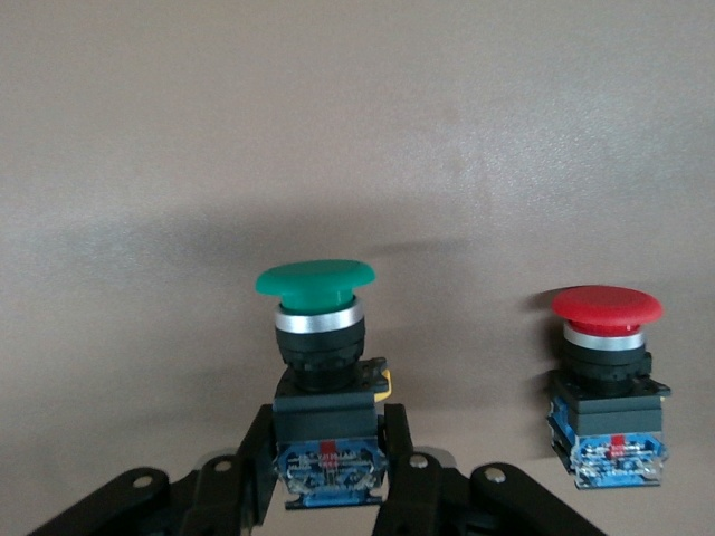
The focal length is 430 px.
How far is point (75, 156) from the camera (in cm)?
19.2
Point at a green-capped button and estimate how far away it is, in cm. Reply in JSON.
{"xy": [311, 287], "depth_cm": 13.0}
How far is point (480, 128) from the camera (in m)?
0.178
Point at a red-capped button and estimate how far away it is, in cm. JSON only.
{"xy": [597, 309], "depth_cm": 16.1}
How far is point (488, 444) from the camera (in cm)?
20.0
